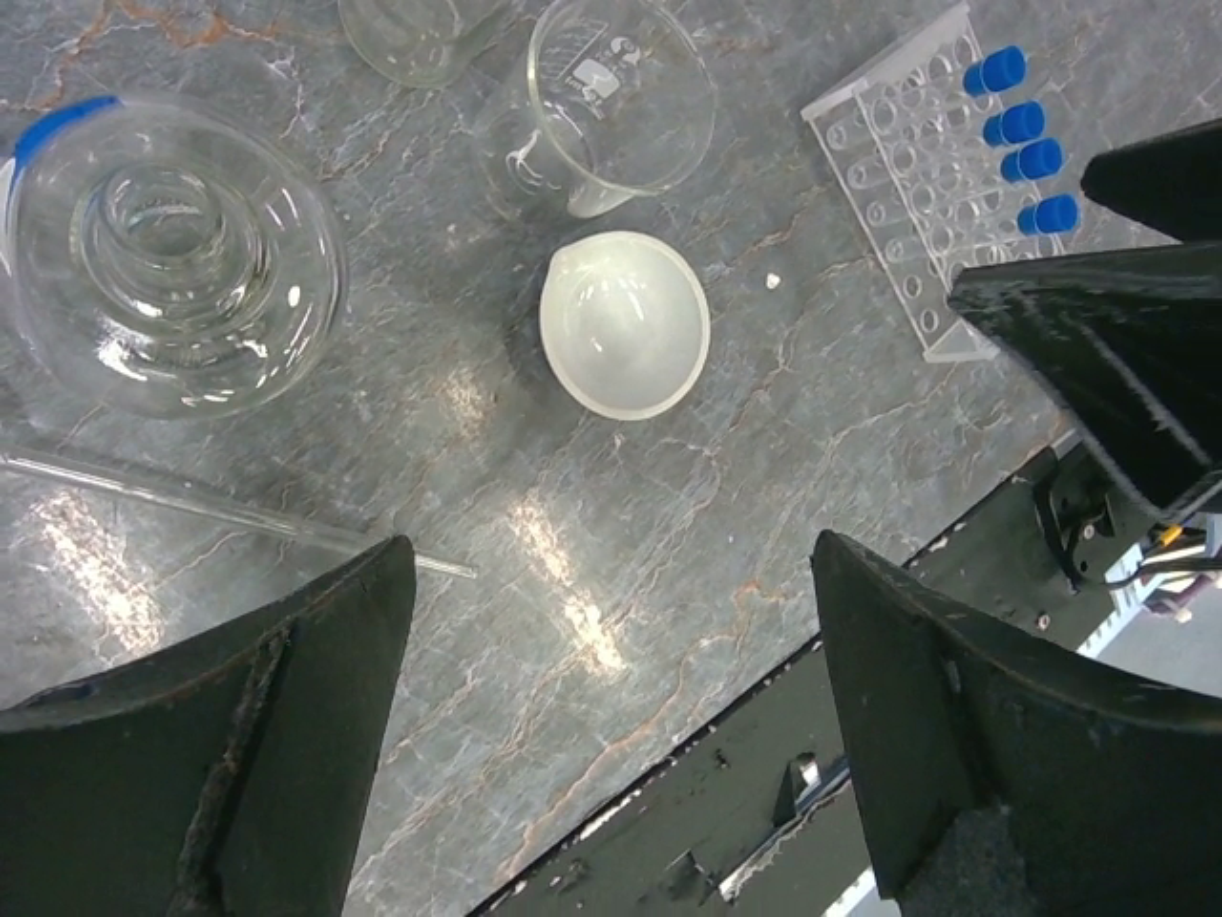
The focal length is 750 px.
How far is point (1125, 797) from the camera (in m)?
0.06
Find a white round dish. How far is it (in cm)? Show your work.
Pixel: (625, 306)
Endpoints: (625, 232), (625, 419)
Size in pixels = 419 − 232 = 187 px
Physical size ≈ 6.5 cm
Depth = focal length × physical size ÷ size in pixels = 750 × 6.5 ÷ 187 = 26.1 cm
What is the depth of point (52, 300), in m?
0.16
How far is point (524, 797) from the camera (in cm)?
27.6
